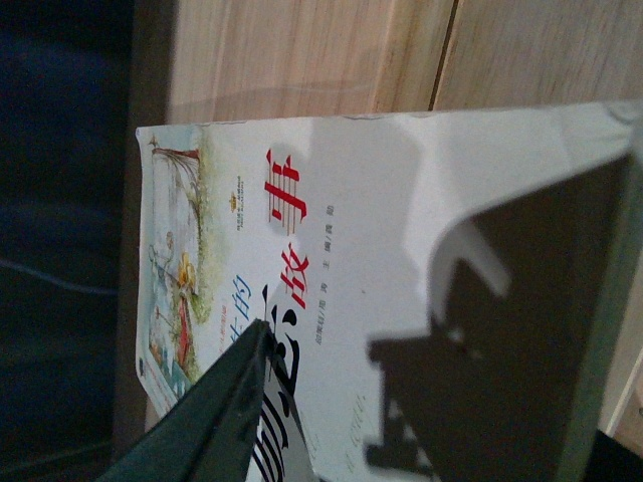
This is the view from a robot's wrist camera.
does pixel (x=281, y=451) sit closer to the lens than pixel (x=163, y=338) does yes
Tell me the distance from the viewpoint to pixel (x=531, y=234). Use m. ~0.049 m
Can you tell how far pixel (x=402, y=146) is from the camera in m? ~0.066 m
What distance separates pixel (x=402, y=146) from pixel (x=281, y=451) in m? ~0.079 m
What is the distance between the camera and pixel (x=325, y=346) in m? ~0.084 m
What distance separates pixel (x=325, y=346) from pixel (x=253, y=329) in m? ~0.019 m
